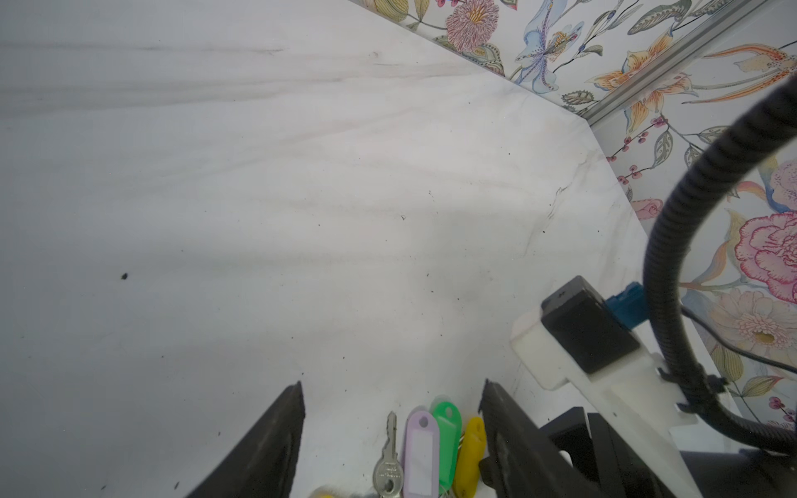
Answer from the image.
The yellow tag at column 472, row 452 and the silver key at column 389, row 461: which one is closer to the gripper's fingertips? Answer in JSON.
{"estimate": "silver key"}
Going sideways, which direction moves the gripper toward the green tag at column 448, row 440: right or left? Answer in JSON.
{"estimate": "right"}
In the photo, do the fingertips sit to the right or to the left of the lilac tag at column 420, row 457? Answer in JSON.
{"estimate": "left"}
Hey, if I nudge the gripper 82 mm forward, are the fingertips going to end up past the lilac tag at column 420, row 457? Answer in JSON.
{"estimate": true}
